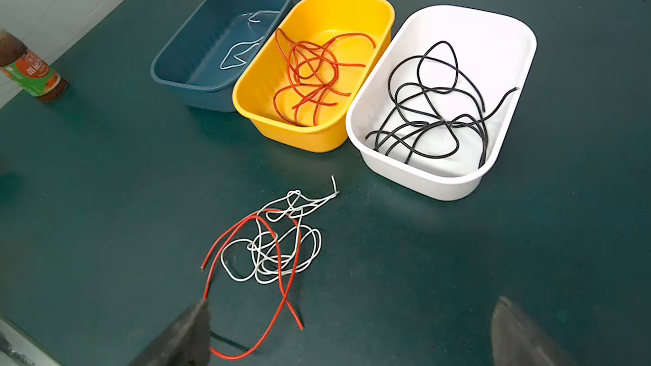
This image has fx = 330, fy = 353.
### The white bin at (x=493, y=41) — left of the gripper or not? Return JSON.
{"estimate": false}

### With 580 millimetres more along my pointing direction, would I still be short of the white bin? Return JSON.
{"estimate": false}

